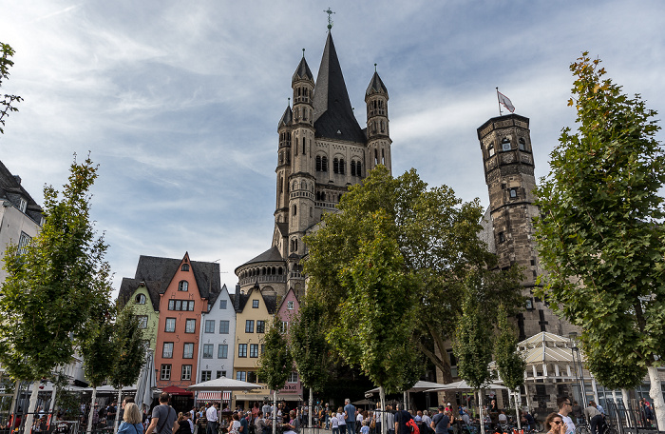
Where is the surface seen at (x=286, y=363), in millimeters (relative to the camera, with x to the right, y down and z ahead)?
(-2684, 8494, 28234)

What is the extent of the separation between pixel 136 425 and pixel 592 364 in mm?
17249

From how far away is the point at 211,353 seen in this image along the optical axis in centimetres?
4475

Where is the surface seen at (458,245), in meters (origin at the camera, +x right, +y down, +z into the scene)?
(9.18, 2.04, 35.34)

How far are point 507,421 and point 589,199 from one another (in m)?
18.1

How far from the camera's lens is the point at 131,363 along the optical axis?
24.3 m

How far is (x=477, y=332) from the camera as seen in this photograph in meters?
25.2

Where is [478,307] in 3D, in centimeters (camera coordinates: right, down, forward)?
(808, 502, 2684)

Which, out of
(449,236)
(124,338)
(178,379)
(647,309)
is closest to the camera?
(647,309)

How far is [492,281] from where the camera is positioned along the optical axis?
35.6 meters

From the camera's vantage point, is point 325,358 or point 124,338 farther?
point 325,358

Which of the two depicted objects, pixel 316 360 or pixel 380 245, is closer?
pixel 380 245

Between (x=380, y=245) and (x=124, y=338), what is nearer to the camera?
(x=380, y=245)

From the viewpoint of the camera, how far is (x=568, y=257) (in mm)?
9922

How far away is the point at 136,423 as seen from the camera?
8.51m

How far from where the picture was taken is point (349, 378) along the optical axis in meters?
45.9

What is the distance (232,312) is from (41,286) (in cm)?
3593

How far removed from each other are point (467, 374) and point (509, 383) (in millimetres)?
2231

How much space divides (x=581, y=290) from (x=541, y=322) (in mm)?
28511

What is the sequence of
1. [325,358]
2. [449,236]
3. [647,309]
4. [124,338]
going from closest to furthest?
[647,309] → [124,338] → [325,358] → [449,236]

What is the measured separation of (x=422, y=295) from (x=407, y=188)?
1099 centimetres

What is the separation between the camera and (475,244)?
35.8 metres

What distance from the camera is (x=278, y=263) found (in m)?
70.6
